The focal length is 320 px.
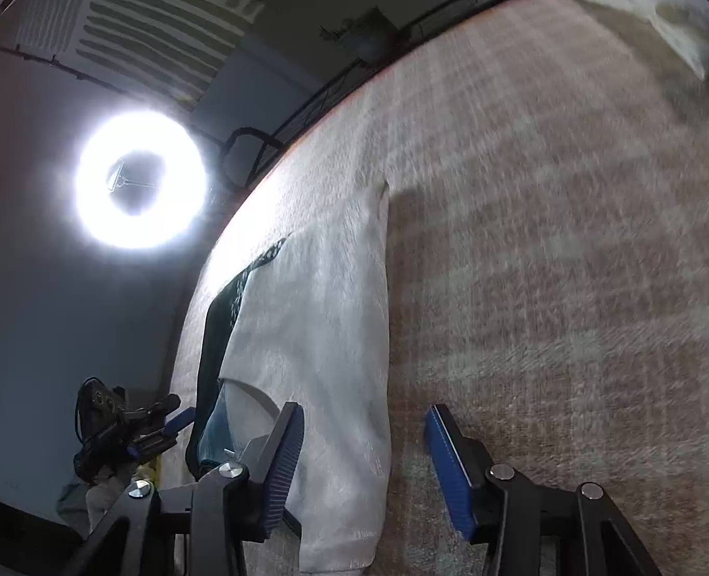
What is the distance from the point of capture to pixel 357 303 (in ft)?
0.521

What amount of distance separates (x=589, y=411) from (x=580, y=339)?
0.085 ft

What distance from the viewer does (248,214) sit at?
48.3 centimetres

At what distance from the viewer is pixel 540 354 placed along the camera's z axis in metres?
0.101

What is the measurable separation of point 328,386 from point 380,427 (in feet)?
0.116

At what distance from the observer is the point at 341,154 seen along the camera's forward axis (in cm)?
29.2

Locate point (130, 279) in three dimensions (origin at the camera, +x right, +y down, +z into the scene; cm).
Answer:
(-176.6, -12.3, 209.7)

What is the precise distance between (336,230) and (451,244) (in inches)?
3.05

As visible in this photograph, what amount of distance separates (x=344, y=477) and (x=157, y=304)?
8.714 feet

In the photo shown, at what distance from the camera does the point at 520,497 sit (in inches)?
2.28

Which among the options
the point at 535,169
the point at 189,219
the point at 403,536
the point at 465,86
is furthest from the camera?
the point at 189,219

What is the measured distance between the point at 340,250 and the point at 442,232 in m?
0.061

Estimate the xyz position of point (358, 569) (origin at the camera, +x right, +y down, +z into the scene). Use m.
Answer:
(0.001, 0.125, 0.103)

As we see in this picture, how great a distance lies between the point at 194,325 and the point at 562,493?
0.596 metres

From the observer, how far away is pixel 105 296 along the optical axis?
1.917 meters

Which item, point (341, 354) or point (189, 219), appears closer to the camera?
point (341, 354)

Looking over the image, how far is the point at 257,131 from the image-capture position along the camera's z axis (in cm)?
106.8

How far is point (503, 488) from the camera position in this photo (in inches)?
2.46

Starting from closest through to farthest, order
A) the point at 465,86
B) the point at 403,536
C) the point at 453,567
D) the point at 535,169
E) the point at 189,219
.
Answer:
the point at 453,567 < the point at 403,536 < the point at 535,169 < the point at 465,86 < the point at 189,219

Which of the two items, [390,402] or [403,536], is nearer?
[403,536]

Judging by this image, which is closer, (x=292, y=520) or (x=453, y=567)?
(x=453, y=567)

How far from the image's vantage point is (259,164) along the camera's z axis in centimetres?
107.6

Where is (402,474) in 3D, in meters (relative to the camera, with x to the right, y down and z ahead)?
(0.021, 0.079, 0.120)
